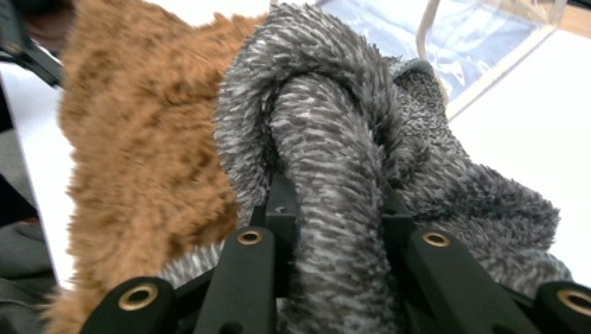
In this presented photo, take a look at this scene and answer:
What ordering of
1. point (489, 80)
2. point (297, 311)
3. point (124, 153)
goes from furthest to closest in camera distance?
1. point (489, 80)
2. point (124, 153)
3. point (297, 311)

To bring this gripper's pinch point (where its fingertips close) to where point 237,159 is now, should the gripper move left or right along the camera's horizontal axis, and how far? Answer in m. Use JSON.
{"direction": "left", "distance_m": 0.027}

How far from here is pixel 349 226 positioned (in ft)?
0.236

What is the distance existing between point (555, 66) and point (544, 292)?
1.033 feet

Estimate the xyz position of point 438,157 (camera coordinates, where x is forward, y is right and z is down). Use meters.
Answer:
(0.109, 0.052, -0.004)

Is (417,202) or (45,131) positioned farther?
(45,131)

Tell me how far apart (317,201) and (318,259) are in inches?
0.56

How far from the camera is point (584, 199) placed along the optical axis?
20.4 cm

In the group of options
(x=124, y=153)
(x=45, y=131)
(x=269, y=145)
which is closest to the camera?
(x=269, y=145)

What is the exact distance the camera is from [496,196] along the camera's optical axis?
0.333 ft

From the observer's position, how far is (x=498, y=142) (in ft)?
0.788

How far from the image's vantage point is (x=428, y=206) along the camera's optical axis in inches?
4.00

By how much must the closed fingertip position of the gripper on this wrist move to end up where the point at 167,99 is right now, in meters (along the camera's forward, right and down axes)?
(0.052, -0.078, -0.046)

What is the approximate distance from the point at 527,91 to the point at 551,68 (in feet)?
0.127

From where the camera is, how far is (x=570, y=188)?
0.210 meters

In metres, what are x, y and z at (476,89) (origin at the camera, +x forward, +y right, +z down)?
(0.272, 0.164, -0.071)

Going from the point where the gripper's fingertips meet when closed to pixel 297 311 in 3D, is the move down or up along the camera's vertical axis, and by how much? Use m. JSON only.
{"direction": "down", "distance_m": 0.024}

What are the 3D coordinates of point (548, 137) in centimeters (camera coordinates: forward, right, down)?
(23.7, 20.0, -2.4)

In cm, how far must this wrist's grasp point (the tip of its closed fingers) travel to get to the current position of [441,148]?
4.9

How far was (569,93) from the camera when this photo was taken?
0.257m

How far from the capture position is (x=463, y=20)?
1.106 ft

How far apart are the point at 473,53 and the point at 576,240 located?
7.74 inches

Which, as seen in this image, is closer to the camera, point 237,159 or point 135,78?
point 237,159

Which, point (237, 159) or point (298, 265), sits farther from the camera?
point (237, 159)

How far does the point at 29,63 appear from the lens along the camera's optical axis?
0.203 meters

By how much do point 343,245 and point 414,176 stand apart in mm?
50

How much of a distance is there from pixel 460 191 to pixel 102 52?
216mm
